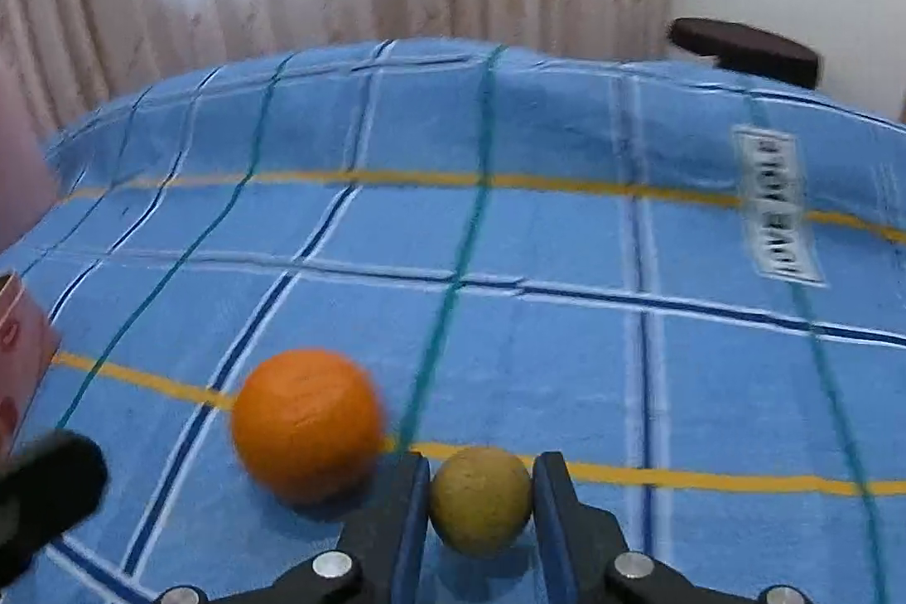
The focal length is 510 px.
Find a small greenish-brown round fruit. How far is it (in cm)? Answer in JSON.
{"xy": [481, 485], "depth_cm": 11.2}
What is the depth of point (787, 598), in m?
0.063
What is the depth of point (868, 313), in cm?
18.5
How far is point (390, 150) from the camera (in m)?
0.275
